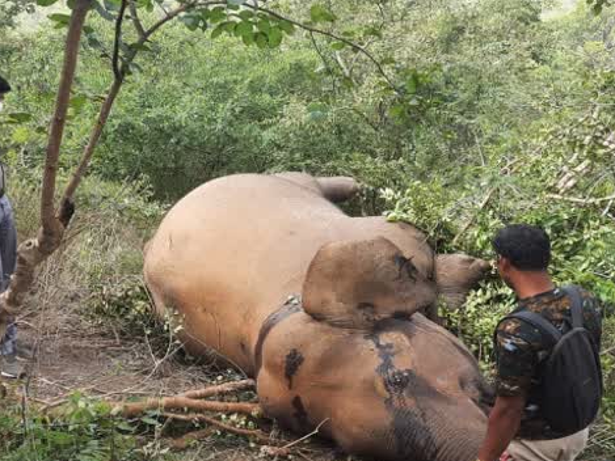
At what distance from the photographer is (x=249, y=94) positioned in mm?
9002

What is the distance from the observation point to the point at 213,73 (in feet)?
30.3

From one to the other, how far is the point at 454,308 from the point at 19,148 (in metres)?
5.75

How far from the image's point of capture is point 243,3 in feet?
6.40

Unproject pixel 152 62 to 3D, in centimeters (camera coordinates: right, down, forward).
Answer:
(-189, -205, 945)

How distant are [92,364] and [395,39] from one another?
263 inches

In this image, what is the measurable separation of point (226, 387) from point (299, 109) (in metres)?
4.55

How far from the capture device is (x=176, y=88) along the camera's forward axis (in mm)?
8752

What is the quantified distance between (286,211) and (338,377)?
173 cm

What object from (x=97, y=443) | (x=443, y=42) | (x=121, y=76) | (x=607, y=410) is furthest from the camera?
(x=443, y=42)

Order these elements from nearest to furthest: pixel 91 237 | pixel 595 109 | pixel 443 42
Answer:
pixel 595 109
pixel 91 237
pixel 443 42

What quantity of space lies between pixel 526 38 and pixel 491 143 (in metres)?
6.74

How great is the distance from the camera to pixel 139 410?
3621 mm

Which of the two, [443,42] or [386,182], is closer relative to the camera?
[386,182]

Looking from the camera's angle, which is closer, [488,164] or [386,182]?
[488,164]

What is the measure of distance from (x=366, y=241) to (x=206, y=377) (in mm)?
1497

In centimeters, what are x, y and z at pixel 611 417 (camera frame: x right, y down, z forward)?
(181, 112, 465)

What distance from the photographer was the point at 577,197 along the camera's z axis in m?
5.53

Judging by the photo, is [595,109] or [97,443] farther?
[595,109]

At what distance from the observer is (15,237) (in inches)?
184

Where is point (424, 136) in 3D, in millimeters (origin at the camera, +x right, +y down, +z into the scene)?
(1179, -947, 7970)

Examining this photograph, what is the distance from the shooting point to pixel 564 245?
16.7 feet

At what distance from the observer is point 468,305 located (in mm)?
4989
